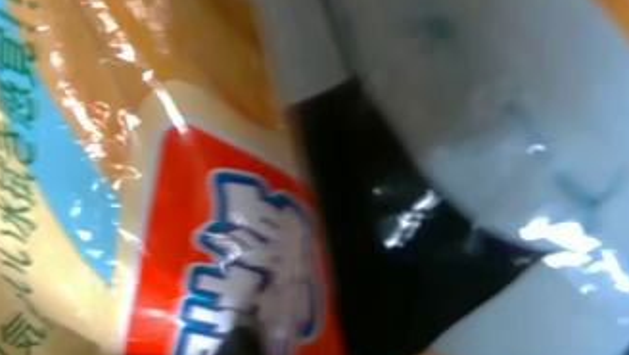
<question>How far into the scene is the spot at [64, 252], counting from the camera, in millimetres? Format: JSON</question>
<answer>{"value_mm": 90}</answer>
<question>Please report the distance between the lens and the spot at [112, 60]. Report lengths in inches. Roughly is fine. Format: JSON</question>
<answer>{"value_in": 3}</answer>
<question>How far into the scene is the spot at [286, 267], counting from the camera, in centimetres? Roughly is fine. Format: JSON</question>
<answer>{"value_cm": 8}</answer>
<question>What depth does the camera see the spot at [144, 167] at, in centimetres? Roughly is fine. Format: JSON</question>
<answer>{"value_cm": 8}</answer>
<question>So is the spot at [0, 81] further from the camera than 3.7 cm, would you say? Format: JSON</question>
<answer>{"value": true}</answer>
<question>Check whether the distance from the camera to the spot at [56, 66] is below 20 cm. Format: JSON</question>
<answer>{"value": true}</answer>
